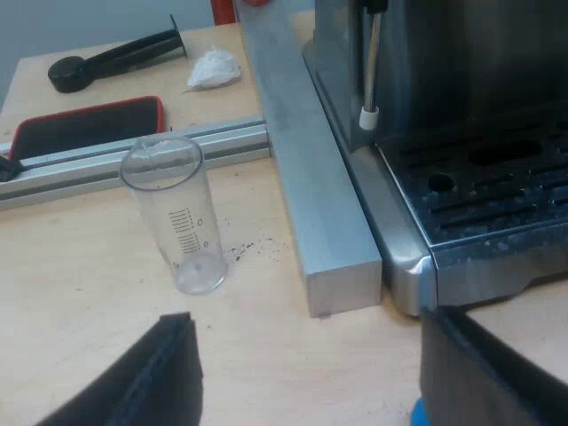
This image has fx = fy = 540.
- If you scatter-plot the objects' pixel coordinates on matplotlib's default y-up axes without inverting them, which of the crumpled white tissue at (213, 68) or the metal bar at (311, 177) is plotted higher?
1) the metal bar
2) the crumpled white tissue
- 1
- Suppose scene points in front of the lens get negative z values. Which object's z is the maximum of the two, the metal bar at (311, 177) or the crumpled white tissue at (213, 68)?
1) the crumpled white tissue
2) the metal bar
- 2
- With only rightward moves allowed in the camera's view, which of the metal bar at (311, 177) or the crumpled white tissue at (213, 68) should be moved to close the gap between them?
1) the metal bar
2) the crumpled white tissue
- 2
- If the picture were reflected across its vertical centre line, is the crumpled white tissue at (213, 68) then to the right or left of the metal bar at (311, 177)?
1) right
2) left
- 1
